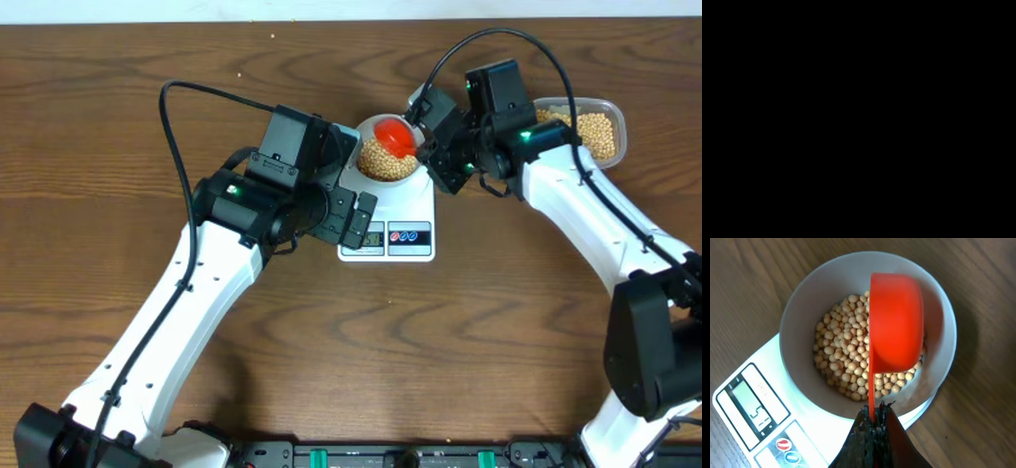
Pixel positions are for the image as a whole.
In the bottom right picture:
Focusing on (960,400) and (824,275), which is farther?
(960,400)

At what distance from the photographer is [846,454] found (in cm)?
6.3

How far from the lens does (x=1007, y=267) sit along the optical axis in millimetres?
224

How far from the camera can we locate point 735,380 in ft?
0.693

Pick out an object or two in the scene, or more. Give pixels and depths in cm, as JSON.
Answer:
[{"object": "bowl", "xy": [805, 309], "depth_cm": 16.3}, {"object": "beans", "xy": [841, 347], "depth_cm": 16.8}, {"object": "red scoop", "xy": [897, 322], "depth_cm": 10.5}]

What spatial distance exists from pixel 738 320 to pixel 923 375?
0.715ft

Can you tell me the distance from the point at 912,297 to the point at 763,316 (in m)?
0.195

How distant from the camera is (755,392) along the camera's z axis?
0.674ft

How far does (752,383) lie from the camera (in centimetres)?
20.7

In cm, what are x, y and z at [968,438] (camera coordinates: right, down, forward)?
(10.2, 8.2, 19.4)

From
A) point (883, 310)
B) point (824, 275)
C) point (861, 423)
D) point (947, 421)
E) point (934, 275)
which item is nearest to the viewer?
point (861, 423)

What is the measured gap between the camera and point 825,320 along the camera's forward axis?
0.585ft

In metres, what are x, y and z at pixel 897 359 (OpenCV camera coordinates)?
(0.018, 0.004, 0.111)

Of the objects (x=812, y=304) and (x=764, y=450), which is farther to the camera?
(x=764, y=450)

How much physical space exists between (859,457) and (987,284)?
0.780 ft

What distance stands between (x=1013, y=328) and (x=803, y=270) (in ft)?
0.800

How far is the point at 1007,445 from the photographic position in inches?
7.45

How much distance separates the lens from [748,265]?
0.260m
